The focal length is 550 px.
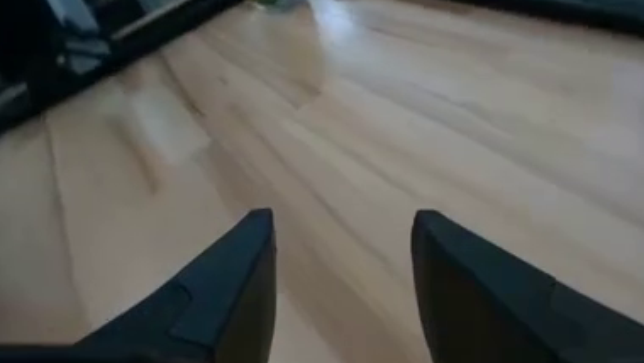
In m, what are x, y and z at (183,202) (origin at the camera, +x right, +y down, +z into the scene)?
(-0.095, 0.014, 0.375)

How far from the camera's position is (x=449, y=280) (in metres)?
0.088

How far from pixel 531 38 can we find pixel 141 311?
0.383m

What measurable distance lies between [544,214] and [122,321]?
0.240 metres

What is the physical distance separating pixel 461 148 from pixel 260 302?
25.7 centimetres

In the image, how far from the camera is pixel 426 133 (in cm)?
34.6

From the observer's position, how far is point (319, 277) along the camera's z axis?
11.17 inches

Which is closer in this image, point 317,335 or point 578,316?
point 578,316

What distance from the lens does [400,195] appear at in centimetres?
31.0

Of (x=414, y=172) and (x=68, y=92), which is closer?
(x=414, y=172)

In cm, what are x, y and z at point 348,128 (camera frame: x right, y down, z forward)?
(1.8, -3.7, 37.9)

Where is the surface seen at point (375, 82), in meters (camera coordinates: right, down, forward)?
(0.040, -0.075, 0.416)

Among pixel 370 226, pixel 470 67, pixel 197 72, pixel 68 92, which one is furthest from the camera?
pixel 68 92

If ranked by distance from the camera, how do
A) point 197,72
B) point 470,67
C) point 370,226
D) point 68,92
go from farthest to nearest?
point 68,92 → point 197,72 → point 470,67 → point 370,226

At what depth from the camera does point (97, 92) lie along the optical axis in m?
0.618

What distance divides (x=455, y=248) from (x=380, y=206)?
221 mm

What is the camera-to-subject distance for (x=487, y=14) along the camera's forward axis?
1.439 feet

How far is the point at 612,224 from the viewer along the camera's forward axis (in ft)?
0.823

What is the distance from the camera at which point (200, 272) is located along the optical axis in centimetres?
7.7

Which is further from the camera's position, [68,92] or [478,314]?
[68,92]

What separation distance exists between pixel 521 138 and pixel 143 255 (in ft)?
0.780

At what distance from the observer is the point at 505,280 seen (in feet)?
0.253

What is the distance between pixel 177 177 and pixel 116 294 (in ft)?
0.352
